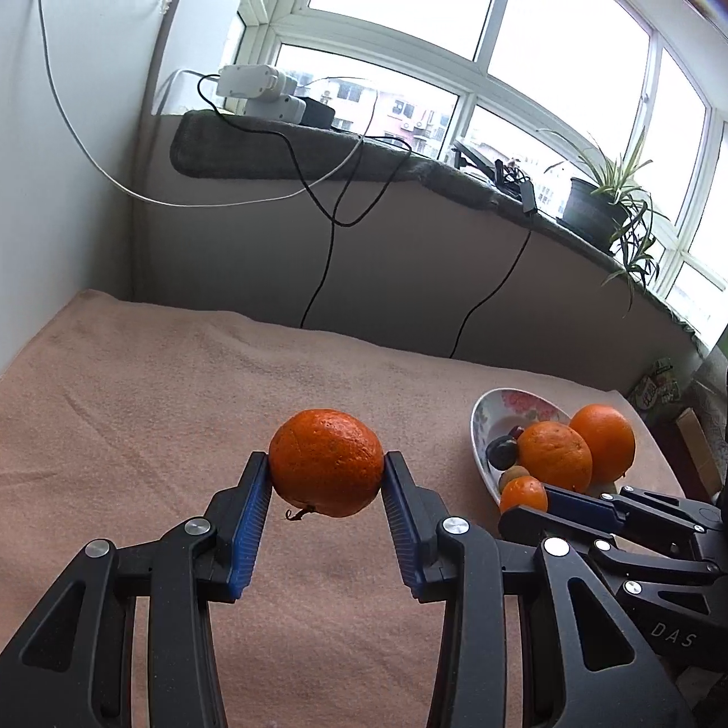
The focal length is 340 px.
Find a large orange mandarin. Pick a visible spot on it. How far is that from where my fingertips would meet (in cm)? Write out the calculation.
Where the fingertips would meet: at (325, 462), depth ≈ 13.1 cm
Large orange mandarin: at (325, 461), depth ≈ 10.1 cm
Ahead = object depth - fingertip depth = 10.1 - 13.1 = -3.0 cm
Right of the fingertips ≈ 0.0 cm
Down from the fingertips ≈ -0.8 cm
Straight-line distance = √(ahead² + right² + down²) = √((-3.0)² + 0.0² + (-0.8)²) = 3.1 cm
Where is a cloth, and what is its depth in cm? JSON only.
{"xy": [126, 413], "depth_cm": 21.0}
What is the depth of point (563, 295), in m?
0.482
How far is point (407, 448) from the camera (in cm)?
25.3
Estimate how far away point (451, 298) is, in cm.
47.0
